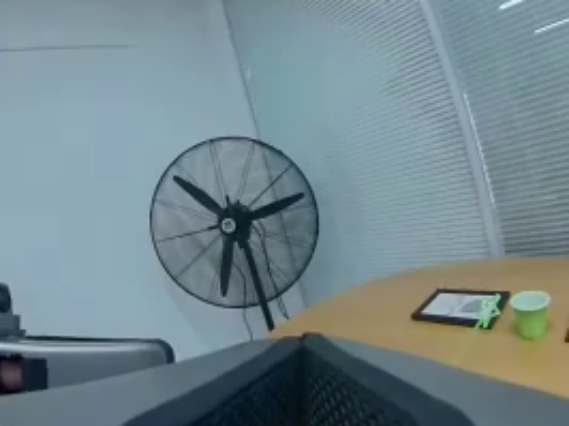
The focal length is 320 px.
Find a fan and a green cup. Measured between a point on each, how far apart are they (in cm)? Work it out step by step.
Fan: at (236, 213), depth: about 142.7 cm
Green cup: at (529, 302), depth: about 51.6 cm
Offset in the image plane: about 73.0 cm
Depth offset = 142.7 - 51.6 = 91.1 cm
Distance = sqrt(offset in the image plane^2 + depth offset^2) = sqrt(73.0^2 + 91.1^2) = 116.7 cm
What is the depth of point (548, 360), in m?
0.434
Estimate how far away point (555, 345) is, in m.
0.460
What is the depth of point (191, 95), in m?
1.803
